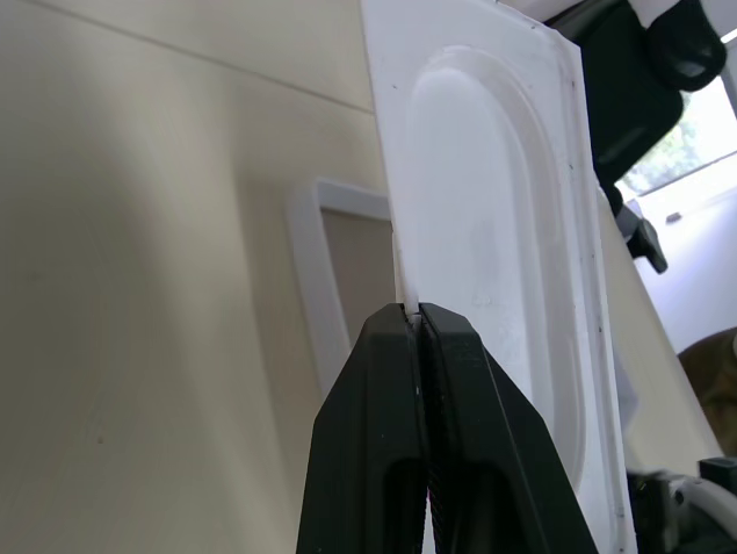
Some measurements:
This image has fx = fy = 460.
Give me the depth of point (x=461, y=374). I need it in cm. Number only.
7.0
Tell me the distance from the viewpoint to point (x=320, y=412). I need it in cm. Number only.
6.7
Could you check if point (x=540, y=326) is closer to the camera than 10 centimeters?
No.
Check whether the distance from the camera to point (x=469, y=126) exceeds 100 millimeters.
Yes.
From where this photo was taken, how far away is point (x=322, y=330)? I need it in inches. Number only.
7.2
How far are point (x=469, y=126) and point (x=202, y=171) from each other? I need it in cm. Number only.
10.0
